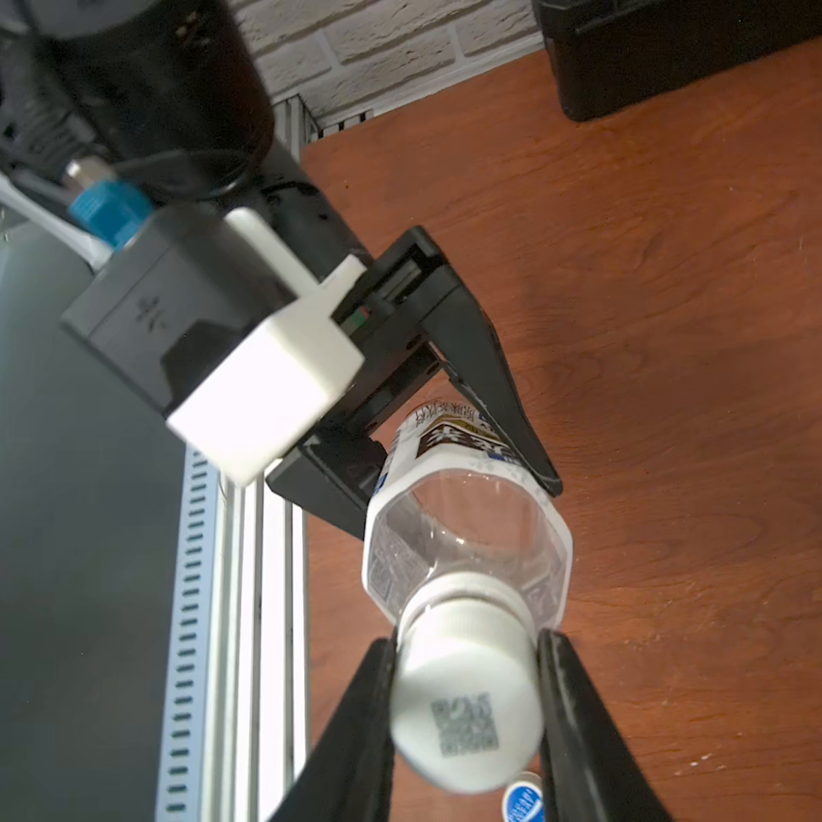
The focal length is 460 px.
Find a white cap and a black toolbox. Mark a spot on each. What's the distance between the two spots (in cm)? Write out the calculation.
White cap: at (464, 700), depth ≈ 8.1 cm
Black toolbox: at (628, 49), depth ≈ 39.2 cm
Offset in the image plane ≈ 35.6 cm
Depth offset = 39.2 - 8.1 = 31.1 cm
Total distance = √(offset in the image plane² + depth offset²) = √(35.6² + 31.1²) = 47.3 cm
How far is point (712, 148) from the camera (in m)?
0.409
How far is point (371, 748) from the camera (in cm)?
7.1
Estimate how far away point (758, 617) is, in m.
0.296
